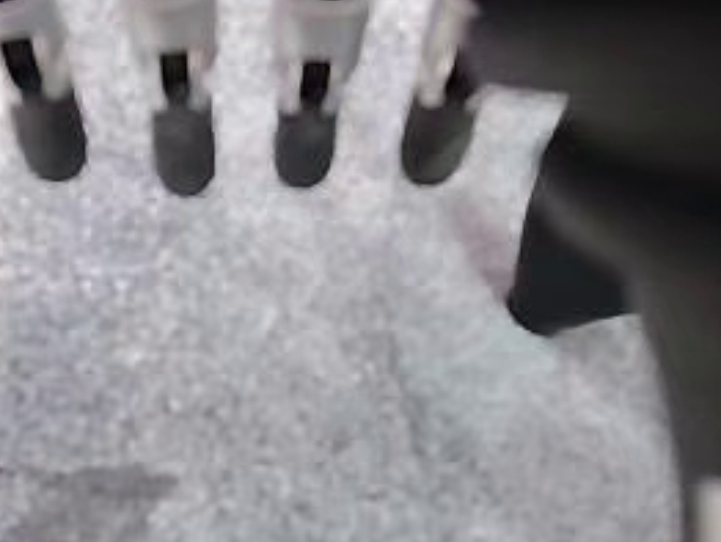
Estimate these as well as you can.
The distance from the camera to the point at 238,532 comes out to 565 millimeters.
The distance separating the point at 711,529 and the point at 81,328 is roughly 576 millimeters.
The point at 81,328 appears at a camera distance of 599 millimeters.
In camera coordinates, the point at 692,436 has a depth of 56 millimeters.
Relative to the camera, the point at 515,474 sits at a depth of 627 millimeters.
